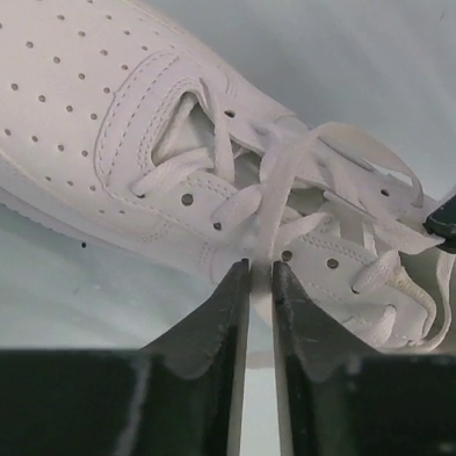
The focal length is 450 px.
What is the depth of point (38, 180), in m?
0.140
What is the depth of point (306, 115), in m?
0.271
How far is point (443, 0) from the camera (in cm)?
34.9
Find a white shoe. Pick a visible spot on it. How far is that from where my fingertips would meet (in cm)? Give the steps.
Where the fingertips would meet: at (258, 271), depth ≈ 14.9 cm
White shoe: at (76, 106), depth ≈ 13.4 cm
Forward = object depth - fingertip depth = 13.4 - 14.9 = -1.5 cm
Right of the fingertips ≈ -5.4 cm
Down from the fingertips ≈ -5.1 cm
Distance = √(forward² + right² + down²) = √((-1.5)² + (-5.4)² + (-5.1)²) = 7.6 cm
